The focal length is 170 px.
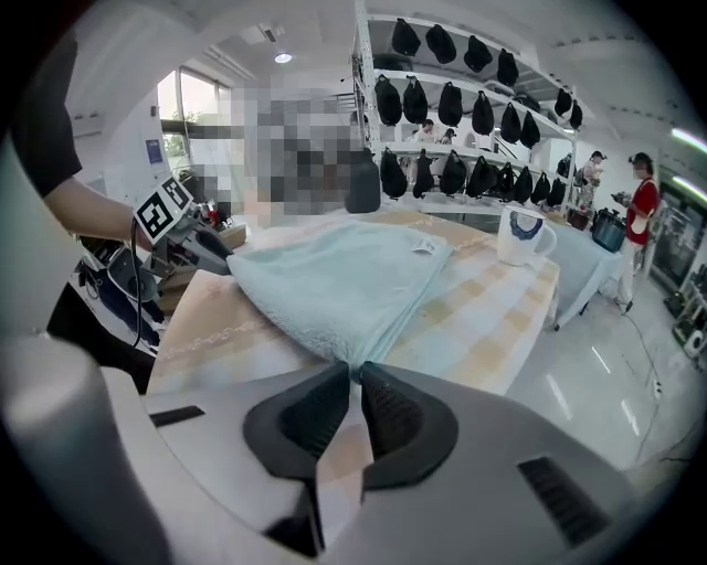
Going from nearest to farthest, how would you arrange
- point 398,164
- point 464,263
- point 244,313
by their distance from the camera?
1. point 244,313
2. point 464,263
3. point 398,164

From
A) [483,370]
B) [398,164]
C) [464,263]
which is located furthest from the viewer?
[398,164]

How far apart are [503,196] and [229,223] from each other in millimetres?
4725

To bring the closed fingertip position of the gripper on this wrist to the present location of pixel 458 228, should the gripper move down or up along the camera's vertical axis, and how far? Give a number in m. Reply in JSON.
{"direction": "up", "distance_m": 0.185}

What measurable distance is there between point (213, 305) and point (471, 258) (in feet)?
1.506

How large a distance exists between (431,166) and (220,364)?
126.1cm

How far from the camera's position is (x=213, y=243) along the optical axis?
10.20 inches

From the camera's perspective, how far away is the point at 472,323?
160 mm

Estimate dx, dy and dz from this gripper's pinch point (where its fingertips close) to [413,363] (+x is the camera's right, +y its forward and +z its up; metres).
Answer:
(0.058, 0.029, -0.023)

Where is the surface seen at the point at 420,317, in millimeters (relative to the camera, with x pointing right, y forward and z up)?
(71, 177, -43)

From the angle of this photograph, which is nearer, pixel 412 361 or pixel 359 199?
pixel 412 361

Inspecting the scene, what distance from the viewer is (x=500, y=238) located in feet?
0.792

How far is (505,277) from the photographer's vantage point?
21.4 cm

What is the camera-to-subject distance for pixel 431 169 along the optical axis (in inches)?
34.89

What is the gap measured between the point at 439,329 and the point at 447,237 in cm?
26.6

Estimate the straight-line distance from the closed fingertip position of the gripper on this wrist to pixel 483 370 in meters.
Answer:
0.125

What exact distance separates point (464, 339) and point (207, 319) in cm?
34.5

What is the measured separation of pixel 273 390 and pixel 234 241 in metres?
0.518

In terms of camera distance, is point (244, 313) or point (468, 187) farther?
point (468, 187)

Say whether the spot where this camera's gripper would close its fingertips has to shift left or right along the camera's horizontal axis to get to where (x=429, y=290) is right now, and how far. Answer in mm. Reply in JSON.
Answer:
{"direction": "right", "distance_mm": 102}

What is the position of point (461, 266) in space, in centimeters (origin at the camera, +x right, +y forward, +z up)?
(17.4, 25.1, 2.1)

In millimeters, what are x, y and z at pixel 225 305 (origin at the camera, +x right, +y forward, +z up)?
(-212, 226, -42)

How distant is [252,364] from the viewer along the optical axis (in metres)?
0.144

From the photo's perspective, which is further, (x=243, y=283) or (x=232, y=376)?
(x=243, y=283)

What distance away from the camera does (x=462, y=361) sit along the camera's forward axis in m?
0.129

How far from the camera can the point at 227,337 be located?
0.173 m

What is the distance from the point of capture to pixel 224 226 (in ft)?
10.020
